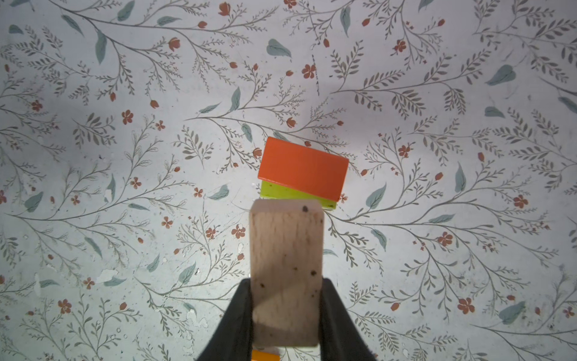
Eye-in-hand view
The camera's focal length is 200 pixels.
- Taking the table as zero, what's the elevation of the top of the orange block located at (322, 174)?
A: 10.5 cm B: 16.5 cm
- A
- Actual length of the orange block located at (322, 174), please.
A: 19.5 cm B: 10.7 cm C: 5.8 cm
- C
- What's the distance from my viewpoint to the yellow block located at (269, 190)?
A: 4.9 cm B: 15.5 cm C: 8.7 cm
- B
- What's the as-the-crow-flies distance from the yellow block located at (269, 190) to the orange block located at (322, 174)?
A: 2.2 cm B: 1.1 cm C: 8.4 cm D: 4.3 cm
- D
